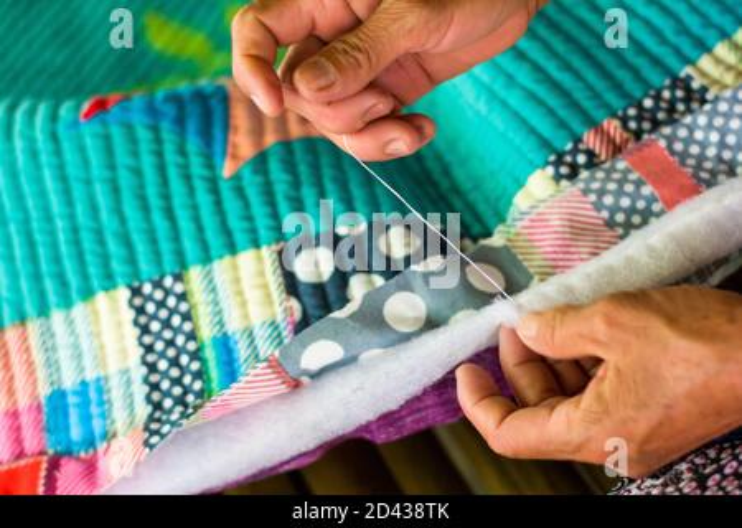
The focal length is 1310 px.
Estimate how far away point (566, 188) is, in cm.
59.1
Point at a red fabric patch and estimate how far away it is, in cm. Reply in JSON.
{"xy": [663, 174], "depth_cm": 58.6}
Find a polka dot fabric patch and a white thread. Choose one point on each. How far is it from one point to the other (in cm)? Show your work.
Polka dot fabric patch: pixel (404, 309), depth ≈ 57.1 cm
White thread: pixel (426, 221), depth ≈ 59.3 cm
Offset in the image plane ≈ 4.0 cm
Depth offset = 59.3 - 57.1 = 2.2 cm
Straight-line distance = √(offset in the image plane² + depth offset²) = √(4.0² + 2.2²) = 4.6 cm
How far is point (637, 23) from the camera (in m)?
0.627
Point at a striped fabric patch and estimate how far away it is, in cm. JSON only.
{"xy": [561, 235], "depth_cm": 58.1}
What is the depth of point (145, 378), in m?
0.574
